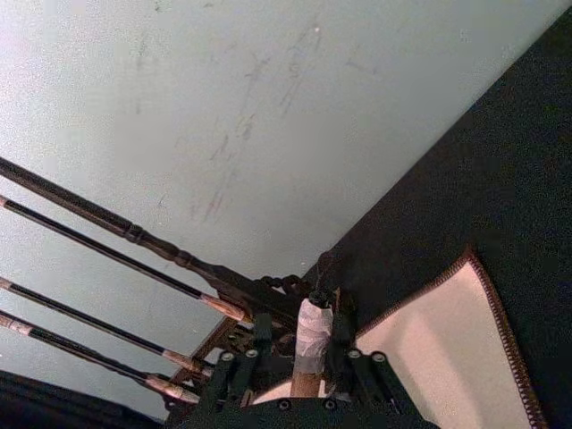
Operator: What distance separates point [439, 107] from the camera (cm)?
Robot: Its depth is about 32.5 centimetres.
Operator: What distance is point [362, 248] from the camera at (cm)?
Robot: Its depth is about 37.4 centimetres.
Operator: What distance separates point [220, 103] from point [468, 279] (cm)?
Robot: approx 27.2 centimetres
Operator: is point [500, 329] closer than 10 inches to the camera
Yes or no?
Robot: yes
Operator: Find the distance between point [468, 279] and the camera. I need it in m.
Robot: About 0.219 metres from the camera.
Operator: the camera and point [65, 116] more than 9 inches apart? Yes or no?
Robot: yes
